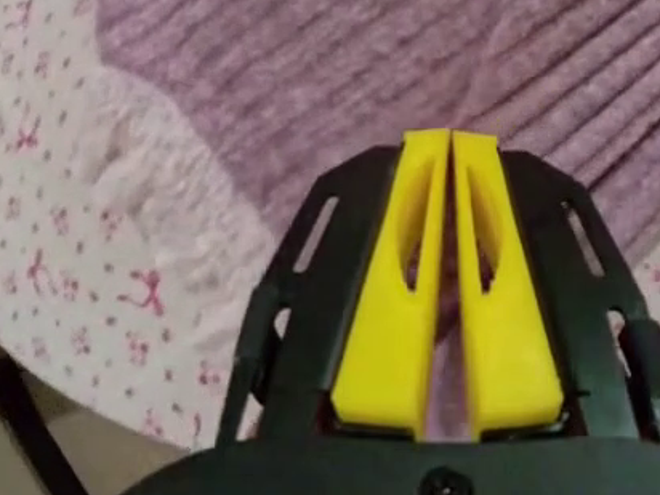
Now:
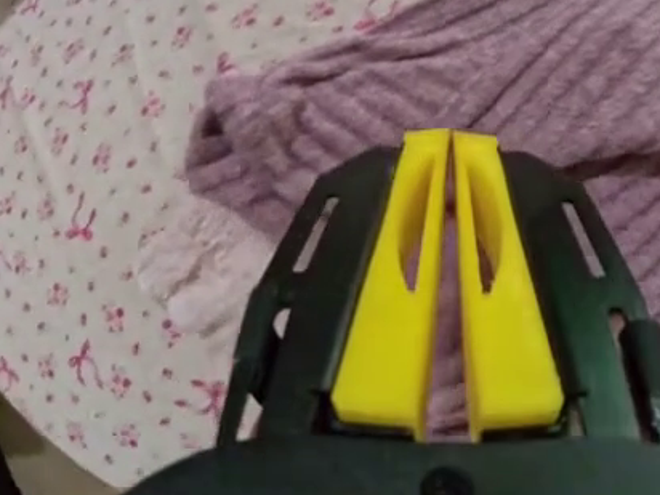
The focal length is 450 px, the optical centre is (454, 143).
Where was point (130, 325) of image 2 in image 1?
[71, 235]
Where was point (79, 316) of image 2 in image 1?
[29, 236]
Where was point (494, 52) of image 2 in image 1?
out of view
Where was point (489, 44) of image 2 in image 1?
out of view
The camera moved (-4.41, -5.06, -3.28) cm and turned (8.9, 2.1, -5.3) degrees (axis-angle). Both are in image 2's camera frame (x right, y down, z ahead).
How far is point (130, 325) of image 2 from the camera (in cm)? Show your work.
Same point in image 1: (71, 235)
Lens distortion: too large to triangulate
Depth ≈ 23.2 cm
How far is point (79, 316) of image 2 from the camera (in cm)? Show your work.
Same point in image 1: (29, 236)
Lens distortion: too large to triangulate
Depth ≈ 23.1 cm
